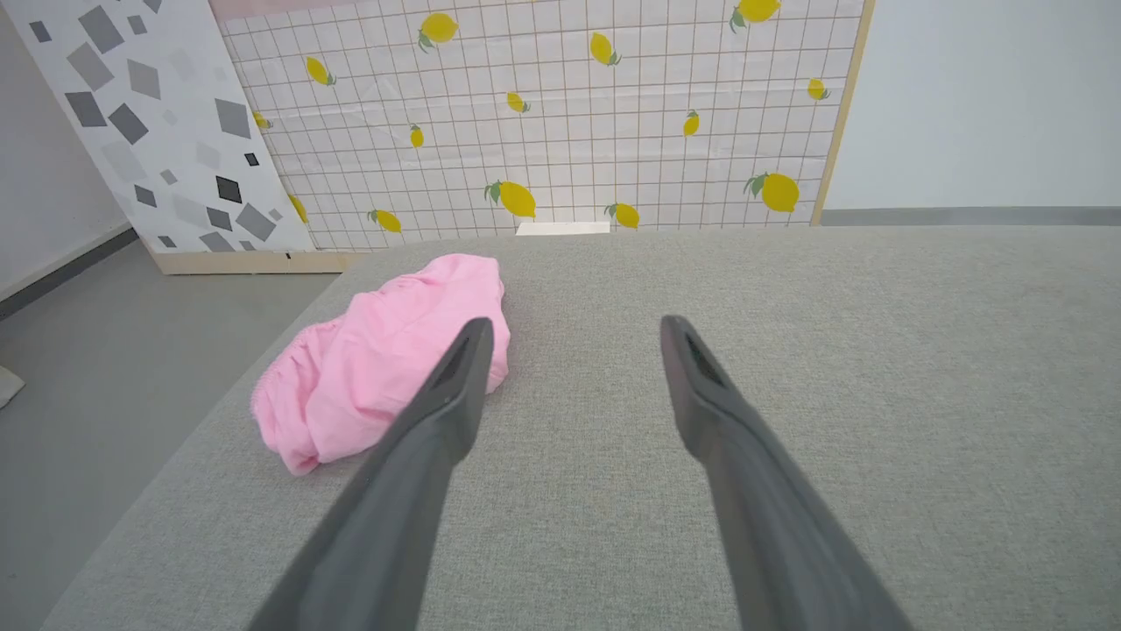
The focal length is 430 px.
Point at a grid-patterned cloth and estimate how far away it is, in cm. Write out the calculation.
Position in the image: (597, 150)
Edges: (263, 131), (840, 97)
Span in pixels = sqrt((840 - 263)^2 + (131 - 97)^2) = 578 px
True span ≈ 122.9 cm
Distance from the camera = focal length * true span / span in pixels = 430 * 122.9 / 578 = 91.4 cm
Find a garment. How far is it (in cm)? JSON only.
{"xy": [344, 378], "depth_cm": 24.0}
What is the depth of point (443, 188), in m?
1.002
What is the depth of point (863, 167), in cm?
104.5
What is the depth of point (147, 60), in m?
0.888
